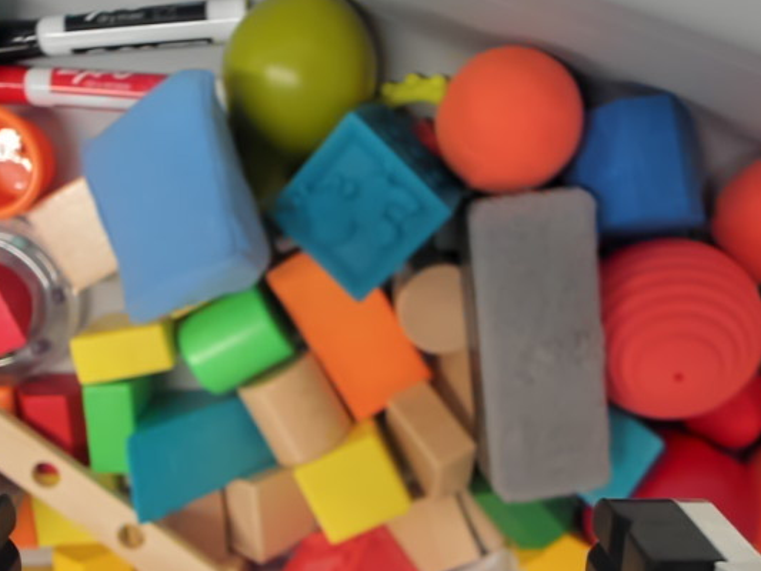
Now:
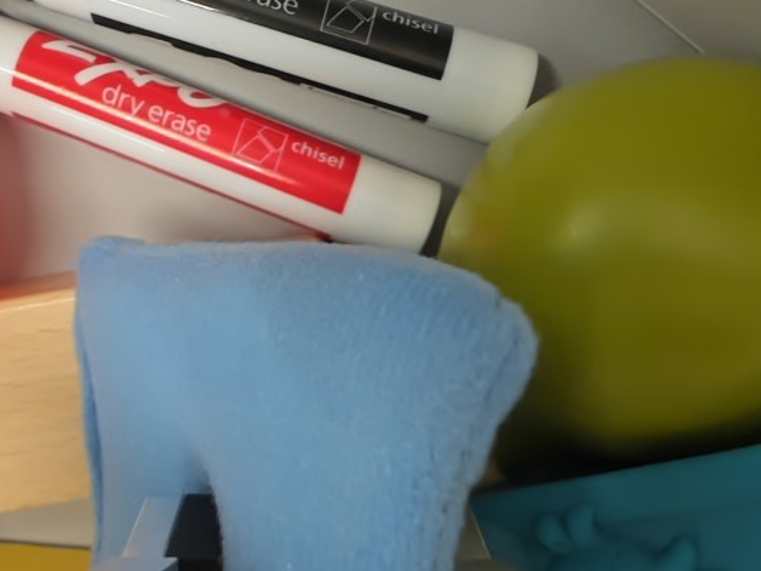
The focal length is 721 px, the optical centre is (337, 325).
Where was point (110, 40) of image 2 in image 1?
[81, 62]
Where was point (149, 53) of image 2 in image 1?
[99, 64]
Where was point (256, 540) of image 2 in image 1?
[166, 189]
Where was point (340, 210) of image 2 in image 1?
hidden
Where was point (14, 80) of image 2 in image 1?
[51, 91]
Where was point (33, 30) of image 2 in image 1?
[52, 68]
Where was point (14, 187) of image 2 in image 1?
[63, 140]
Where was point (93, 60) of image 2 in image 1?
[77, 72]
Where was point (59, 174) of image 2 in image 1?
[79, 129]
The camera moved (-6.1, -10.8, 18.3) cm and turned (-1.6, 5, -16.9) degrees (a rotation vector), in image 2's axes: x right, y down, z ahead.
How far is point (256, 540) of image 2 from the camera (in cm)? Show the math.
In image 1: (166, 189)
Lens distortion: small
Corrected for the turn = (166, 189) rotated by (1.6, -5, 16.9) degrees = (149, 110)
Disparity in y = 110 - 540 = -430 px
Pixels from centre = 110 - 325 = -215 px
Depth = (focal length * move down - pixels from centre * move ahead) / disparity = (721 * (-10.8) - (-215) * 18.3) / (-430) = (-7786.8 - (-3934.5)) / (-430) = -3852.3 / (-430) = 9.0 cm
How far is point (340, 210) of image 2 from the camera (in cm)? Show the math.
In image 1: hidden, so can't triangulate
Depth: about 14.1 cm
